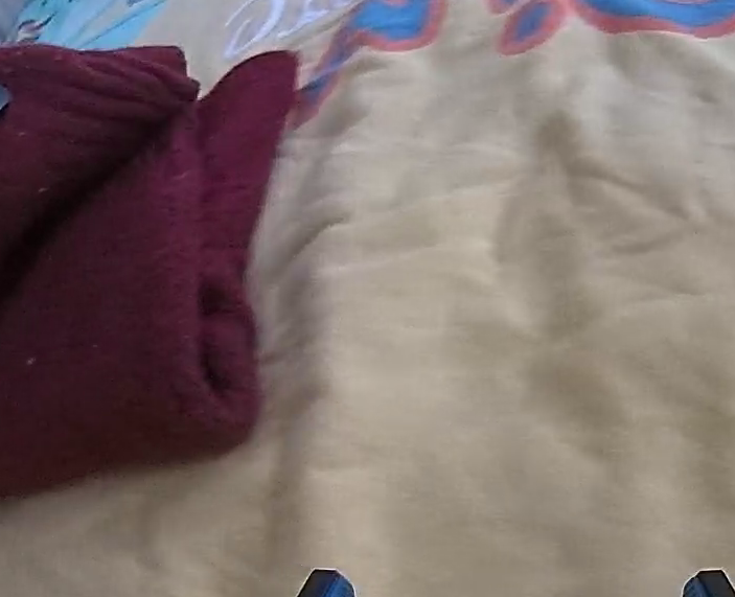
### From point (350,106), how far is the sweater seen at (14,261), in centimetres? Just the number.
17

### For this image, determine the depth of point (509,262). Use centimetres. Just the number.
20

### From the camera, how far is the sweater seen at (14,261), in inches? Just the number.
10

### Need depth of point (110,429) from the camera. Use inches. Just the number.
8

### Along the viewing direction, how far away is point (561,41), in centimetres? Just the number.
26

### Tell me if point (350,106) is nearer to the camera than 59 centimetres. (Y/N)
Y.

